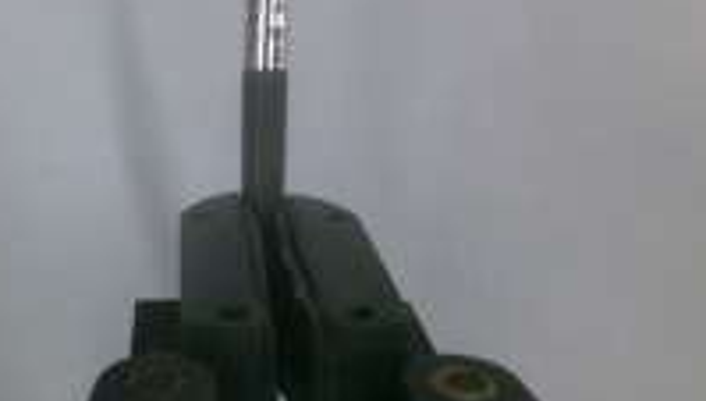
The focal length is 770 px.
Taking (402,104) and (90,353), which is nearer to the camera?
(90,353)

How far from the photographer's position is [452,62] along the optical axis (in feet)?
0.568

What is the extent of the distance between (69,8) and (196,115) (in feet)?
0.115

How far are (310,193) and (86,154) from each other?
0.152 ft

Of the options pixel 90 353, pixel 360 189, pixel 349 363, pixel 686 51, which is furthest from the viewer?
pixel 686 51

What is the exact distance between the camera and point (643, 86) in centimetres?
18.4

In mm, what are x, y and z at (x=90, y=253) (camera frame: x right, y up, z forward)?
(-51, -10, 145)

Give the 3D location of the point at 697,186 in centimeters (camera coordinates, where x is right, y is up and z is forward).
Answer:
(7.2, 0.3, 18.2)

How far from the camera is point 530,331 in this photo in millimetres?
166

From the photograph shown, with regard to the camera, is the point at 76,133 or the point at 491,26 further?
the point at 491,26

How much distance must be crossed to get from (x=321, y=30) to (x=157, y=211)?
52 millimetres

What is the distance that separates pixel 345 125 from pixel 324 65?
0.045ft

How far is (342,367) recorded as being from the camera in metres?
0.072

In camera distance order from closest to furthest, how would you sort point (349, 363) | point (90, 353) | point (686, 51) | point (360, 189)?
point (349, 363), point (90, 353), point (360, 189), point (686, 51)

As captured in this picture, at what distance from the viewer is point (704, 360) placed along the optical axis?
175 mm

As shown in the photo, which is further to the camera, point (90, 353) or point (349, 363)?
point (90, 353)

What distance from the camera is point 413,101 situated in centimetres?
16.9

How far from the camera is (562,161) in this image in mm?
175

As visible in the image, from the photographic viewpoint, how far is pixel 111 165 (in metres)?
0.150

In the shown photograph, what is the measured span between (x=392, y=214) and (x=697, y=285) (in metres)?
0.066

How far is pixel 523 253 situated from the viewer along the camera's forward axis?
0.555 feet

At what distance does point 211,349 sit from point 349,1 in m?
0.113

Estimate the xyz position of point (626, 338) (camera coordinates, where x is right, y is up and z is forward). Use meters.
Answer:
(0.055, -0.028, 0.172)
